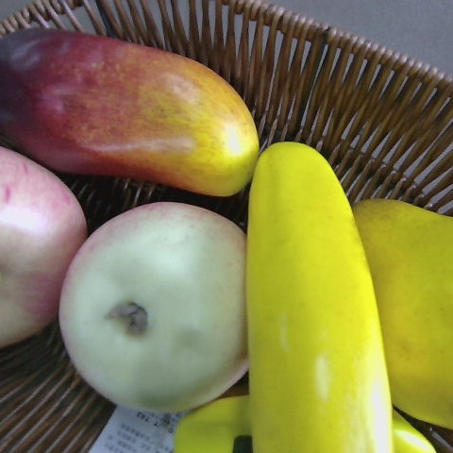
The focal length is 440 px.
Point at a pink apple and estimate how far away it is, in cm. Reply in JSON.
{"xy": [25, 226], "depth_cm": 16.0}
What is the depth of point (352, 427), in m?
0.108
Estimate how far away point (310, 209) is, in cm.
14.2
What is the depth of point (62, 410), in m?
0.208
